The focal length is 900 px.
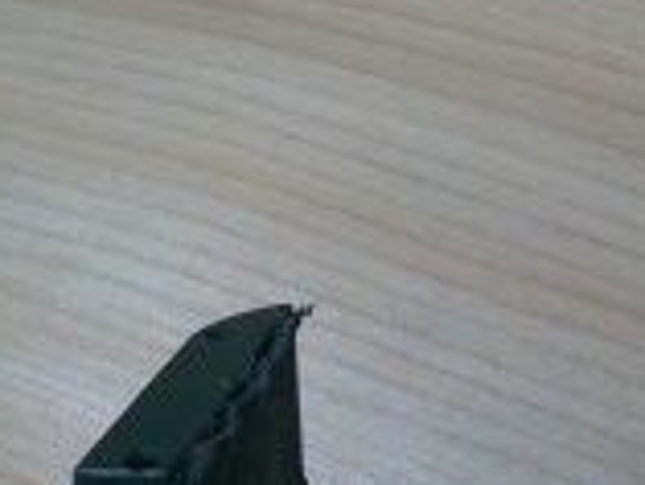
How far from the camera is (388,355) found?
0.449 feet

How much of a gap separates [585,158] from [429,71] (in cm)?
3.5

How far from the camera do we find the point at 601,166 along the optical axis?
0.151 m

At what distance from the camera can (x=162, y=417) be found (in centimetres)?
7.6

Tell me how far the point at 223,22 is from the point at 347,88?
0.102 ft

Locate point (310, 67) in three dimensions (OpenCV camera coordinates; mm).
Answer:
(-1, -33, 174)

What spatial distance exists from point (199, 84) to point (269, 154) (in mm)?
23

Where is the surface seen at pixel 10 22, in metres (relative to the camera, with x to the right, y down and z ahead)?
(-0.060, -0.043, 0.193)

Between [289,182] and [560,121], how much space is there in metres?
0.049

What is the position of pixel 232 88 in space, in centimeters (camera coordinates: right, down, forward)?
(-1.6, -2.8, 17.4)

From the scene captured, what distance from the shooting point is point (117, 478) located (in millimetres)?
67

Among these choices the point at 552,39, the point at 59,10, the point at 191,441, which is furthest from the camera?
the point at 59,10

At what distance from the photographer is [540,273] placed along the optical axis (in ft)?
0.461

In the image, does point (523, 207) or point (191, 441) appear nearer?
point (191, 441)

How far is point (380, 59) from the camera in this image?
173mm

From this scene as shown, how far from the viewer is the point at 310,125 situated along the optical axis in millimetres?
166

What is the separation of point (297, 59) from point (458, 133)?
0.118ft

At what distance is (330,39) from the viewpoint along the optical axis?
177mm

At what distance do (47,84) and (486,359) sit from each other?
101 mm

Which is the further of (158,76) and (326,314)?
(158,76)

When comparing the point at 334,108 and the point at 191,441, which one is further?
the point at 334,108

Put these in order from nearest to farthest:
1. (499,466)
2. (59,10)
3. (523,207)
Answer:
(499,466), (523,207), (59,10)

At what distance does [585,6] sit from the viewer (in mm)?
173
